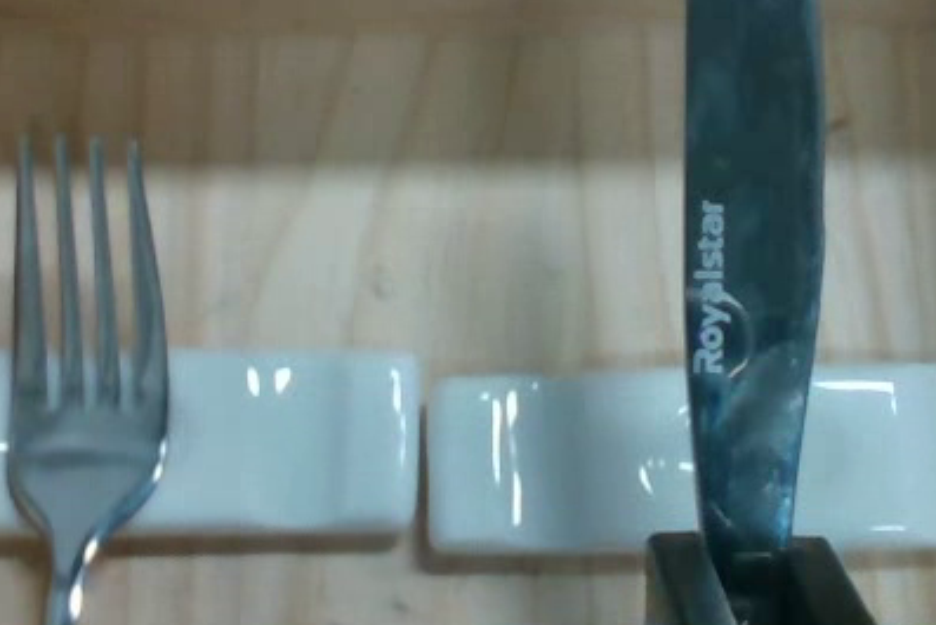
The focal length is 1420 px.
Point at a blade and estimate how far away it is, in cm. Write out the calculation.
Pixel: (753, 170)
Edge pixels: (687, 188), (821, 189)
Apparent span = sqrt((821 - 687)^2 + (189 - 188)^2) = 134 px
Real span: about 1.6 cm
Distance from the camera = focal length * real span / apparent span = 1420 * 1.6 / 134 = 17.0 cm
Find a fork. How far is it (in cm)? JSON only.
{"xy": [83, 435], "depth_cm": 25.6}
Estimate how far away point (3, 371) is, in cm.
26.2
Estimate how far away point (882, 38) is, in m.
0.292
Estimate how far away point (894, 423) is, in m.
0.262
